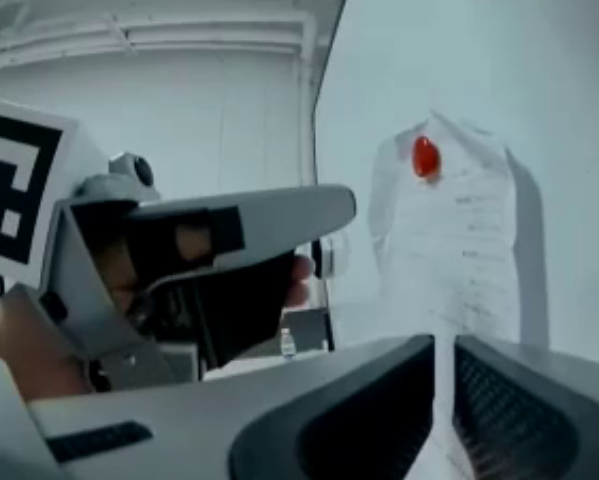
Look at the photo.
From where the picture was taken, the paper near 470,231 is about 15.9 cm away.
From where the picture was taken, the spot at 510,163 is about 12.1 cm away.
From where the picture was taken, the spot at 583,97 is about 7.5 cm away.
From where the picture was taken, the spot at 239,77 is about 192.1 cm away.
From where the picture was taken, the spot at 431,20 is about 17.5 cm away.
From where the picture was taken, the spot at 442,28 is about 16.3 cm away.
